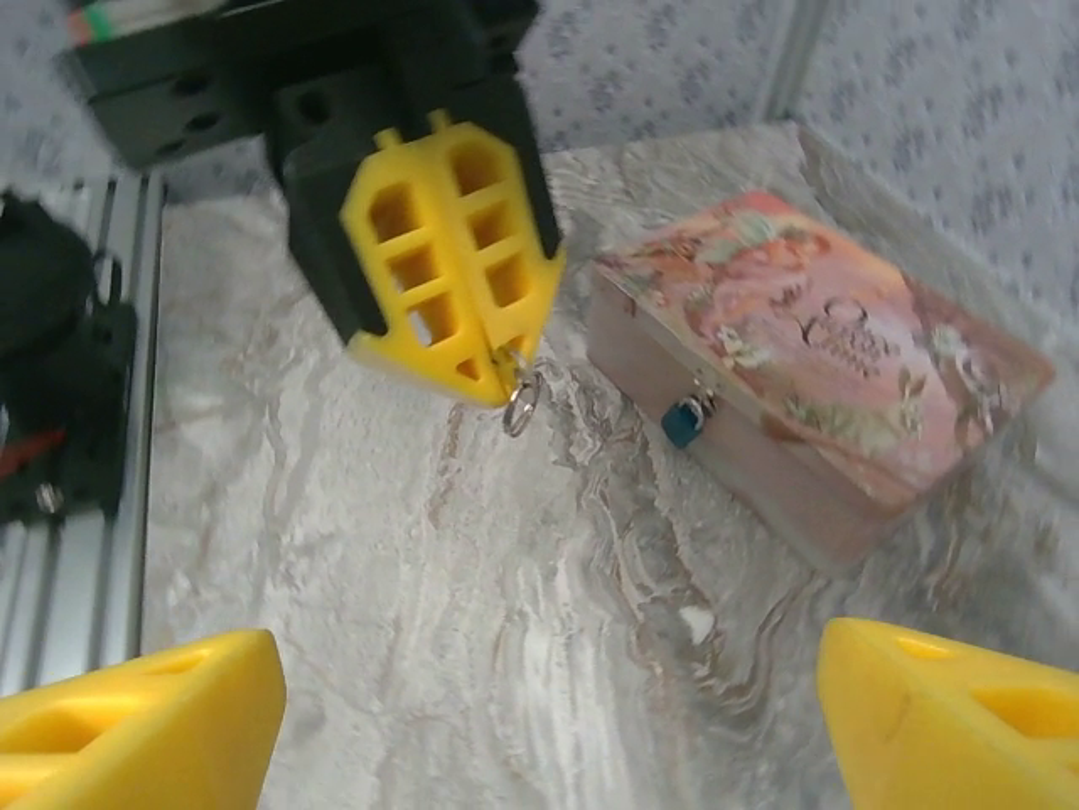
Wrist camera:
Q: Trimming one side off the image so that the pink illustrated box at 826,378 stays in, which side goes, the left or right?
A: left
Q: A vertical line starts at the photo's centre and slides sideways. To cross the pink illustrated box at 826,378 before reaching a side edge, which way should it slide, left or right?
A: right
